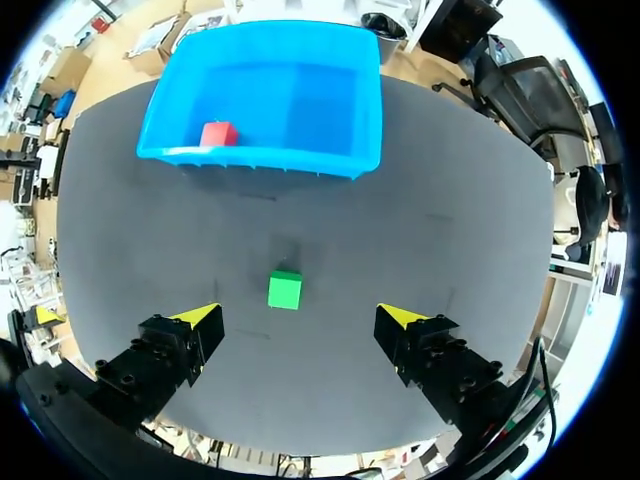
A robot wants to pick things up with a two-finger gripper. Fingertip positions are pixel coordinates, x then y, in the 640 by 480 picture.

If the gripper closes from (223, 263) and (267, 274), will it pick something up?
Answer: No

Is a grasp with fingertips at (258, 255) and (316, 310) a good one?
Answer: Yes

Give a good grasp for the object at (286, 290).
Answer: [[262, 284], [310, 289]]

